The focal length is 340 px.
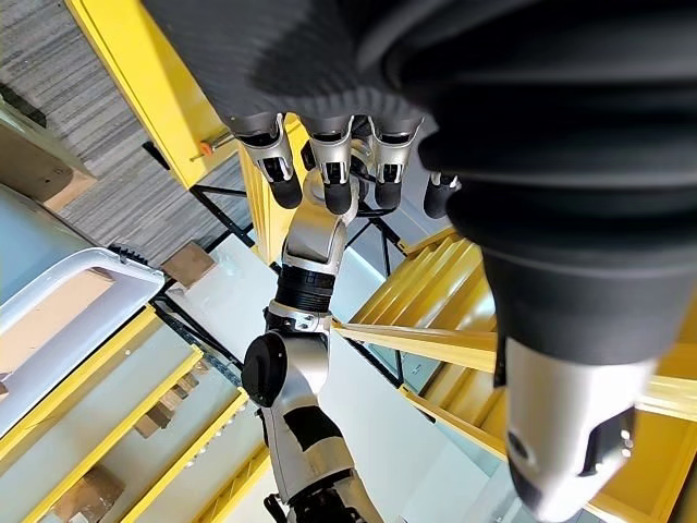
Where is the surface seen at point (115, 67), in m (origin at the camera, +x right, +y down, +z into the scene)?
(-0.489, -0.439, 0.695)

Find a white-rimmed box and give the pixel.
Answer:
(98, 272)

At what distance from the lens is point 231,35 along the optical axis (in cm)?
7.0

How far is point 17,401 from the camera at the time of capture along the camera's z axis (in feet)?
2.624

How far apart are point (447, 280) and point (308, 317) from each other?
561 mm

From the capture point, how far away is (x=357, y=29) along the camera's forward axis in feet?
0.199

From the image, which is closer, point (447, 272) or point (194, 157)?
point (447, 272)

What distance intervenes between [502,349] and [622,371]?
0.023 metres

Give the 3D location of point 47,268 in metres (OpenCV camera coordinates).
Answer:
(-0.468, -0.020, 0.518)

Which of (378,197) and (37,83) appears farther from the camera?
(37,83)

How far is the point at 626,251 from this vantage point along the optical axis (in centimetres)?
5.1

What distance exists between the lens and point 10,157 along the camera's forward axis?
69.8cm

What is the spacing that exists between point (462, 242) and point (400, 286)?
0.909ft

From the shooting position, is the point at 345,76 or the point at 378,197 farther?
the point at 378,197

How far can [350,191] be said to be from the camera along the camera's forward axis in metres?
0.202

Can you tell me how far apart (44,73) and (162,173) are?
0.758 meters

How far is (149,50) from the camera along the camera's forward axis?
28.66 inches

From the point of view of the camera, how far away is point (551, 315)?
64 mm
